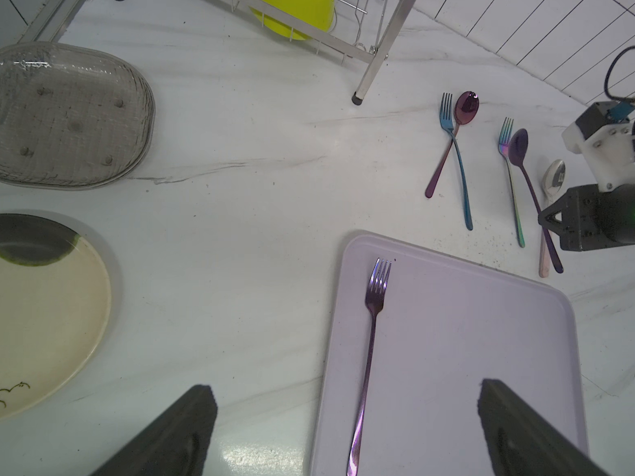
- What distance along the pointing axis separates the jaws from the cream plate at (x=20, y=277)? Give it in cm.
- The cream plate at (x=20, y=277) is 12.7 cm ahead.
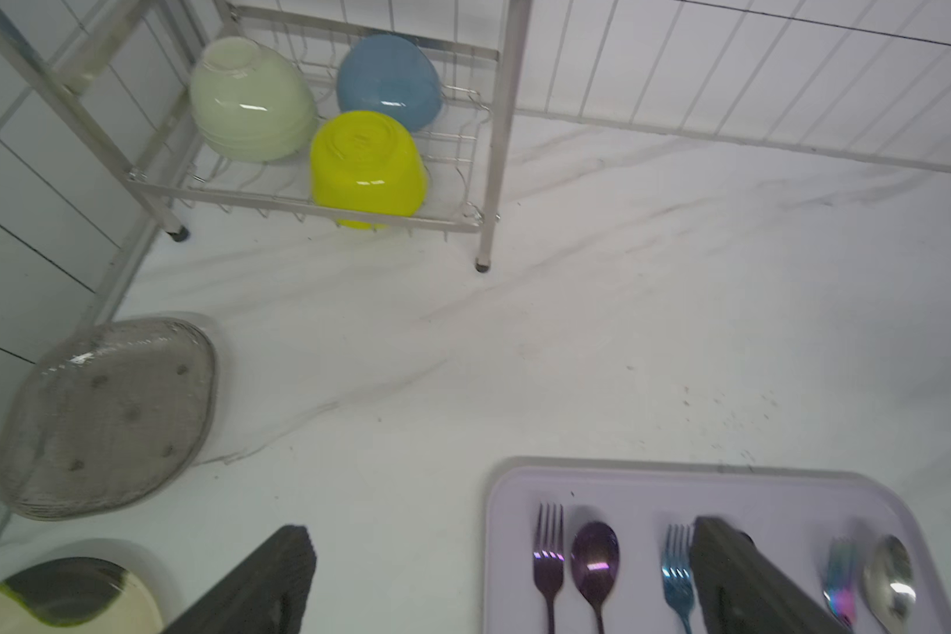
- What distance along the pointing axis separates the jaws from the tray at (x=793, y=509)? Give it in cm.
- The tray at (x=793, y=509) is 17.2 cm ahead.
